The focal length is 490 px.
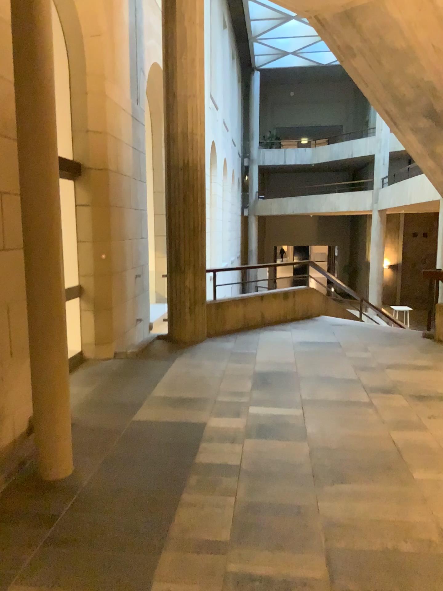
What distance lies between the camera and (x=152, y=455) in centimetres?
329

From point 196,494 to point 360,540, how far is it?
2.99ft

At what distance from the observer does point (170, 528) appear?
8.16 feet

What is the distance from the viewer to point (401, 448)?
11.1ft

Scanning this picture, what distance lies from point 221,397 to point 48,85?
2845 millimetres

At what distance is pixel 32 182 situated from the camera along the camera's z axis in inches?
113

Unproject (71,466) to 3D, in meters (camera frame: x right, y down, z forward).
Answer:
(-0.93, 1.11, 3.08)

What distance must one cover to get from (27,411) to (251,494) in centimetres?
180

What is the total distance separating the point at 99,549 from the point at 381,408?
263cm

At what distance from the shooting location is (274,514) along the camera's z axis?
2.61 m

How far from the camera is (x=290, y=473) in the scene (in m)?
3.05

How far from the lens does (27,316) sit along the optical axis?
300 centimetres

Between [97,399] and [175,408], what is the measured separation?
2.41 ft

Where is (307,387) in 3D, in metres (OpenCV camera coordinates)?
(0.82, 0.93, 4.66)

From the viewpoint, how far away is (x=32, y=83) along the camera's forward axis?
277 cm

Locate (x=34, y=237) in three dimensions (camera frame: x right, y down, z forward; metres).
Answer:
(-1.09, -0.30, 2.88)

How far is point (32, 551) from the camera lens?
229cm
